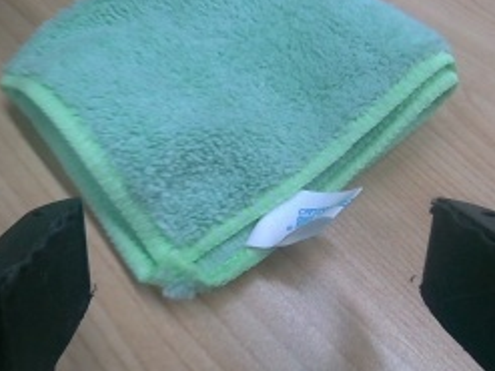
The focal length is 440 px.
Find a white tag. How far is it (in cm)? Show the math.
Location: (305, 213)
Opposite edges: (292, 199), (315, 234)
Apparent size = sqrt((315 - 292)**2 + (234 - 199)**2) = 42 px
Actual size ~ 1.3 cm
Distance = focal length * actual size / apparent size = 440 * 1.3 / 42 = 13.6 cm
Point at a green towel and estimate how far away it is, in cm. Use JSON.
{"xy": [223, 83], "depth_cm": 14.9}
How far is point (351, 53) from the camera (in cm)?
14.9
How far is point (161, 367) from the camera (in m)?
0.13
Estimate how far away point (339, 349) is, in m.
0.13
